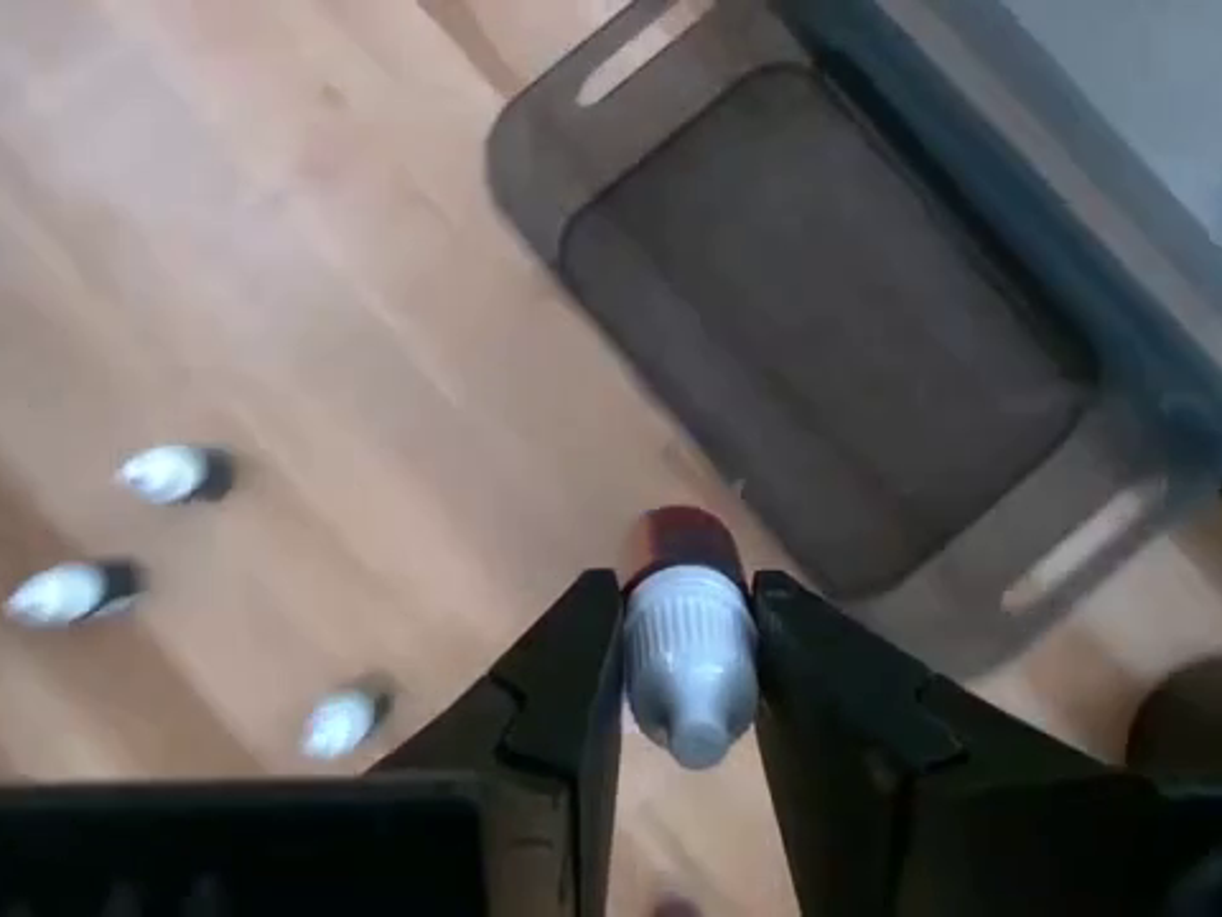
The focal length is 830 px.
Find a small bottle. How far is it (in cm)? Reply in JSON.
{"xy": [75, 594], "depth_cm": 26.0}
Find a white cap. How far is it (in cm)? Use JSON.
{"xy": [691, 632], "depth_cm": 9.6}
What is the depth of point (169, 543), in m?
0.295
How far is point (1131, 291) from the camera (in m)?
0.278
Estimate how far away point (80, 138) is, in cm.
30.2
